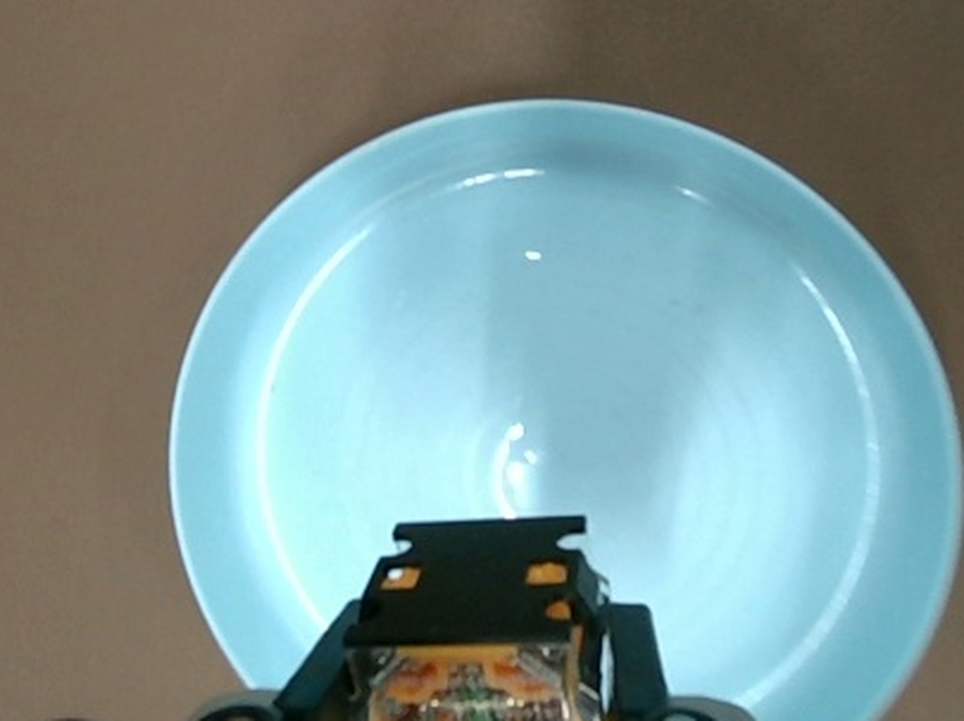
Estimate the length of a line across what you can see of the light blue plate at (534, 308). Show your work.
Actual size ≈ 18.0 cm
Opposite edges: (185, 361), (959, 465)
Size in pixels = √((959 − 185)² + (465 − 361)²) = 781 px
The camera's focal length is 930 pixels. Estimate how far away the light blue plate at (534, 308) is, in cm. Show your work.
Depth = focal length × actual size ÷ size in pixels = 930 × 18.0 ÷ 781 = 21.4 cm
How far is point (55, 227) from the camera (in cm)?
23.2
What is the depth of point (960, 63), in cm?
20.4
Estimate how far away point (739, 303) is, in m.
0.211
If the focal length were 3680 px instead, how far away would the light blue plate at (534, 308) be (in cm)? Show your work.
Depth = focal length × actual size ÷ size in pixels = 3680 × 18.0 ÷ 781 = 84.8 cm
